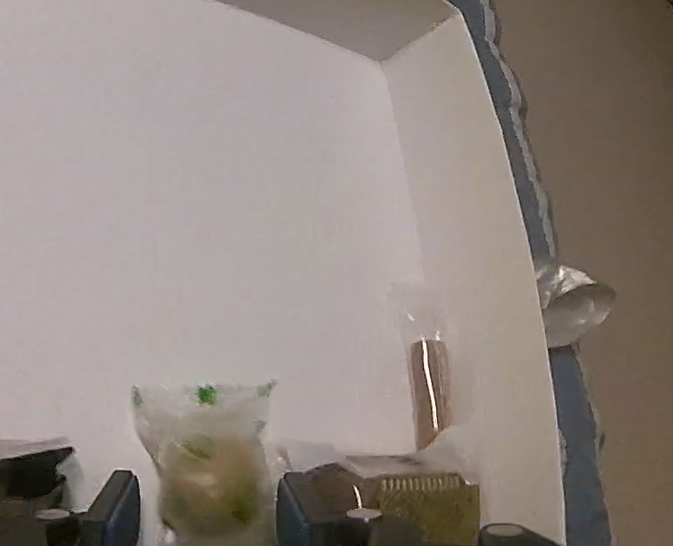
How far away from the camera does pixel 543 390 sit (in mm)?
236

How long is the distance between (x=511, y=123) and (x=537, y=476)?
0.822 feet

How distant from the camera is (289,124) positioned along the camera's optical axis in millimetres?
256

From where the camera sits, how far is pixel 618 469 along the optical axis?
0.389 m

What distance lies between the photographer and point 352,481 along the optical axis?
7.38 inches

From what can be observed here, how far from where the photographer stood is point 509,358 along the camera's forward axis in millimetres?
249

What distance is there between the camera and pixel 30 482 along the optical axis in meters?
0.130

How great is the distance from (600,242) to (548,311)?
175 mm

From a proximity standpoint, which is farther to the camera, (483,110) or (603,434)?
(603,434)

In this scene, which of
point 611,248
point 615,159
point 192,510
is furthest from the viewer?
point 615,159

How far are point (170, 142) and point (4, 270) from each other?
0.252 feet

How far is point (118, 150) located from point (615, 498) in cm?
36.1

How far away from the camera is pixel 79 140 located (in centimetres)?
19.0

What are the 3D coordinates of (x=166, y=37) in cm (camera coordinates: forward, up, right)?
(22.9, 9.1, -6.1)

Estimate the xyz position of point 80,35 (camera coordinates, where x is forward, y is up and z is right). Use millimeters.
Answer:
(203, 86, -85)

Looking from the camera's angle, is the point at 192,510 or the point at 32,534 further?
the point at 192,510

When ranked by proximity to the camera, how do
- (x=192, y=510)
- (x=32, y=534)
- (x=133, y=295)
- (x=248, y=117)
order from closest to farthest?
1. (x=32, y=534)
2. (x=192, y=510)
3. (x=133, y=295)
4. (x=248, y=117)

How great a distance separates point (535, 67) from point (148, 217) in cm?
40.4

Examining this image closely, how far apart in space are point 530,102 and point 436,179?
0.713 feet

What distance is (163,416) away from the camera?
168 mm

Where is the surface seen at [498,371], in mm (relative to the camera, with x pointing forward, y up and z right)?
(252, -38, 66)

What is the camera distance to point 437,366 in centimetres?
26.3

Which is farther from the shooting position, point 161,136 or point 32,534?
point 161,136
